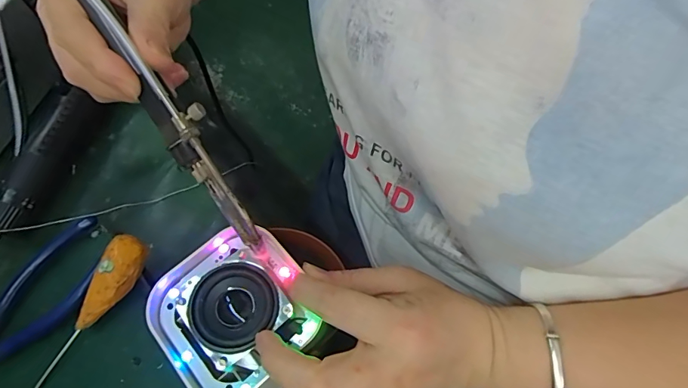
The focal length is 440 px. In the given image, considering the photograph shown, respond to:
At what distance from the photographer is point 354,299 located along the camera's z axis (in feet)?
0.741

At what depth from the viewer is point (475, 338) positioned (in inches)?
9.69

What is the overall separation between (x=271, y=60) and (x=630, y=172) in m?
1.290

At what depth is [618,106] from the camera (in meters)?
0.156

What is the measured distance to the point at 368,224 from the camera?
39.4cm

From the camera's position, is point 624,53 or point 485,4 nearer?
point 624,53

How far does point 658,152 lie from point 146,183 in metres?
0.340

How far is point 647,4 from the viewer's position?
147mm

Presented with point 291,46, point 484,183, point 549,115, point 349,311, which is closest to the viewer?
point 549,115

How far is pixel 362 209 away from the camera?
0.402 m

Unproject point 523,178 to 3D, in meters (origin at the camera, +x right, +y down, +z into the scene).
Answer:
(0.074, -0.006, 0.186)

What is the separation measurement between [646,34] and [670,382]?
0.632 ft

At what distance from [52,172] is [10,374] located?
0.158 metres

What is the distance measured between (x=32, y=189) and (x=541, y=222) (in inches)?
14.24

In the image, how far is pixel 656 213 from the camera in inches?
6.43

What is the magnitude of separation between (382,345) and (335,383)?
31 mm

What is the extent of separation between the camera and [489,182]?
196 mm

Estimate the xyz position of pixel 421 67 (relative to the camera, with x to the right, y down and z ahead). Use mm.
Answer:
(36, -59, 213)

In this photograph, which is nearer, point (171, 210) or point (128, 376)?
point (128, 376)

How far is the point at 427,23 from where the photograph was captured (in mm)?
206

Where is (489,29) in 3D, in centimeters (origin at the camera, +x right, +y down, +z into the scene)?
(5.9, -6.7, 18.7)

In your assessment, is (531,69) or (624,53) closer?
(624,53)

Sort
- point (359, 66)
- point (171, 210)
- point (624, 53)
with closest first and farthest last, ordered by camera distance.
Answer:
point (624, 53) < point (359, 66) < point (171, 210)
